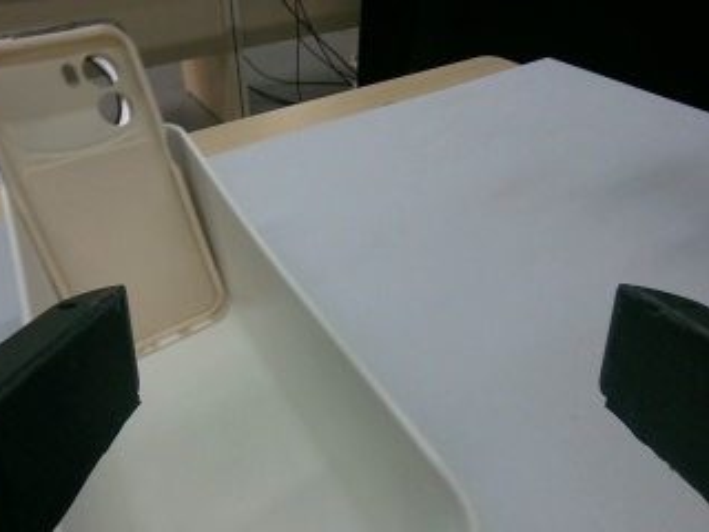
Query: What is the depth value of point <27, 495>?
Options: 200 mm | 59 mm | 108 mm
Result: 59 mm
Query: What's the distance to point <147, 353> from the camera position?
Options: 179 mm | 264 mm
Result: 264 mm
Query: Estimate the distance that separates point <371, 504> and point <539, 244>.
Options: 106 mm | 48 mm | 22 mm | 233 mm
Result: 233 mm
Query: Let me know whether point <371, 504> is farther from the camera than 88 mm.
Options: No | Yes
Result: Yes
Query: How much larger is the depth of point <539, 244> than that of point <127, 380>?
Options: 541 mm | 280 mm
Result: 280 mm
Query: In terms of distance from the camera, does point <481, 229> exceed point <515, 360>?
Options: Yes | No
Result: Yes
